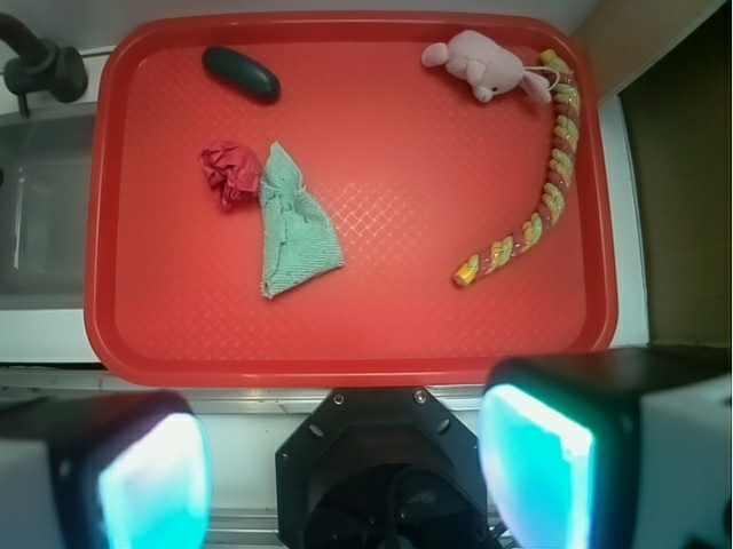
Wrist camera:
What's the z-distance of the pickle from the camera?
302 millimetres.

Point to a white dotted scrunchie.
No white dotted scrunchie in view.

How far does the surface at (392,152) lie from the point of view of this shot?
313 millimetres.

